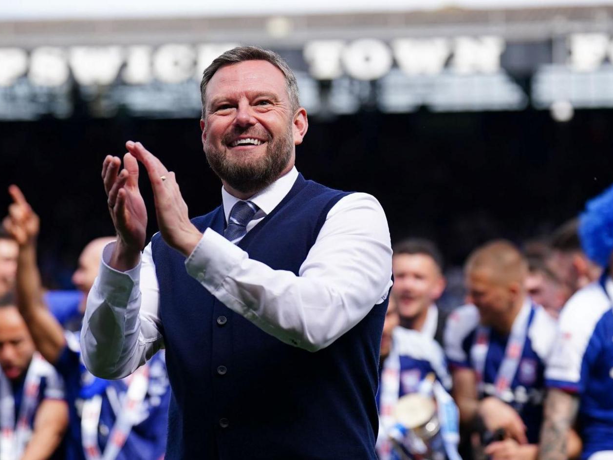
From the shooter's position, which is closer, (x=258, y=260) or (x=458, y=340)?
(x=258, y=260)

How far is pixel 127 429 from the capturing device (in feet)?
40.6

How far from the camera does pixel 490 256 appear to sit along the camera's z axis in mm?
13448

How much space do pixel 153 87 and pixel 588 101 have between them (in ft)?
15.5

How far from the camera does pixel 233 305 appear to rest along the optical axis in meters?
5.33

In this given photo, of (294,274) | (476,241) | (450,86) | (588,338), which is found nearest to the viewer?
(294,274)

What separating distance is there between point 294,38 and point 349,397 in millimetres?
18966

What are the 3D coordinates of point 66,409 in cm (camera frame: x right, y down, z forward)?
(-131, 98, 1287)

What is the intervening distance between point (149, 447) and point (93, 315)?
6660mm

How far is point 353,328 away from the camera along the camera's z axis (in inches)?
230

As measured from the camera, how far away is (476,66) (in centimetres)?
2431

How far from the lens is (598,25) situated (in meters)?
23.9

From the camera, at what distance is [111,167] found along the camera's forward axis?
5.54 meters

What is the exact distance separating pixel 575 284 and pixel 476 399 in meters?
3.21

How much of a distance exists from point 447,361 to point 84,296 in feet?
7.00

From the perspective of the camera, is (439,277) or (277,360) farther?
(439,277)

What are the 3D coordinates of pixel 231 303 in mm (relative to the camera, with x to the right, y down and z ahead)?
(-169, 165, 5327)

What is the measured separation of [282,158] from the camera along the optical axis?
20.1ft

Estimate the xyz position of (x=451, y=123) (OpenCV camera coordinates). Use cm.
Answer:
(209, -153, 3408)

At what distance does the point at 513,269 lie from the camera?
13253 millimetres

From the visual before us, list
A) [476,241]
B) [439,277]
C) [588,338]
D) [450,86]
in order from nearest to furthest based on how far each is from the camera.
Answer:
[588,338]
[439,277]
[450,86]
[476,241]

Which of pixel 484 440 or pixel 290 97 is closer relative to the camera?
pixel 290 97

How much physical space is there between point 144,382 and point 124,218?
695 centimetres
